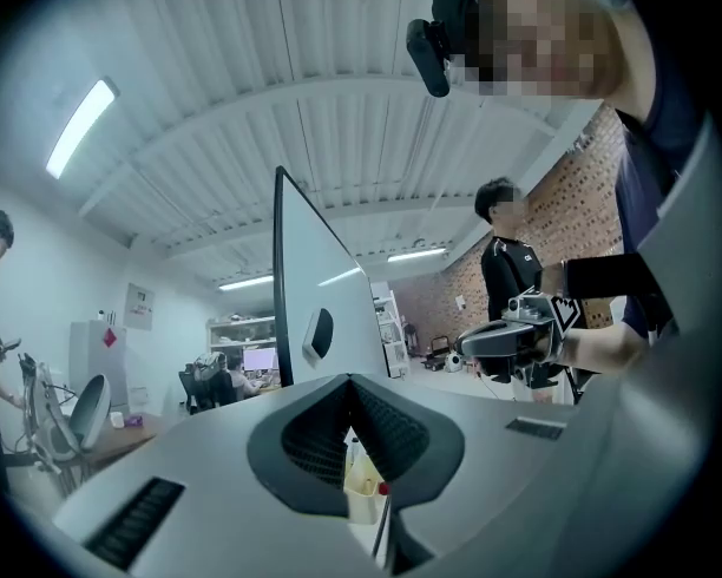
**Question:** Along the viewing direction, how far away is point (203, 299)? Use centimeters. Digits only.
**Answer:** 300.2

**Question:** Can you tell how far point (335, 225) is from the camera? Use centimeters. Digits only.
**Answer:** 263.6

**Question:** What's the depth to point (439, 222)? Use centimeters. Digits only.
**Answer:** 302.1

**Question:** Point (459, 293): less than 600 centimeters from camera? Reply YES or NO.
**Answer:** YES.

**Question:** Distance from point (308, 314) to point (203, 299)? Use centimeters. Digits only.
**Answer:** 415.9

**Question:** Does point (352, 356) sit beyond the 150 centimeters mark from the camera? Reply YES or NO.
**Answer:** NO.

